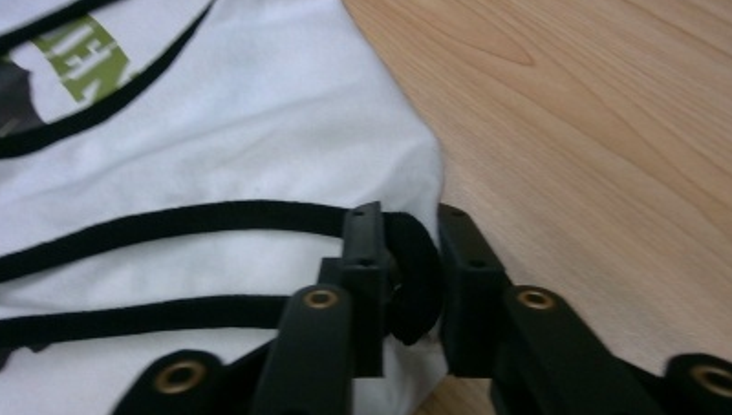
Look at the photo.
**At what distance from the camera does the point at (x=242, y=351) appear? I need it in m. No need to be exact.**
The depth is 0.09 metres.

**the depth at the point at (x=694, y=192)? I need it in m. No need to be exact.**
Looks like 0.12 metres.

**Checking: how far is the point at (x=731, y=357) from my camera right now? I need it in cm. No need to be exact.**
Somewhere near 10 centimetres.

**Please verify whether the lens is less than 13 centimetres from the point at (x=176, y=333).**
Yes.

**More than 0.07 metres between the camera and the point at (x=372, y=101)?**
Yes.

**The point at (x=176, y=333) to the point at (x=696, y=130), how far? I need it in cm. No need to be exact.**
They're about 17 centimetres apart.

